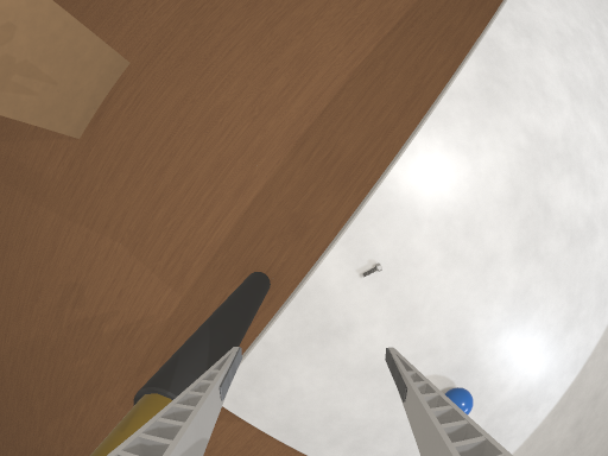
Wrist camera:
Estimate the real-world distance between the bolt seen at 373,270 and the ball seen at 461,399. Give it in centimeters. Format: JSON

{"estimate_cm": 19.5}

How far back from the lens is pixel 209,227? Give it in centimeters. Format: JSON

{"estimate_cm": 110.7}

How far is it from pixel 80,449 over to pixel 36,181? Give it in centimeters. Format: JSON

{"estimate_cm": 159.5}

Camera-to-ball seen at 461,399 range? Give it in centimeters. Format: JSON

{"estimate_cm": 29.2}

Which has the larger depth value, pixel 534,265 or pixel 80,449? Format: JSON

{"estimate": "pixel 80,449"}

Checking: how far is pixel 329,188 from pixel 54,282? Give it in centimeters. Format: JSON

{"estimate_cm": 136.1}

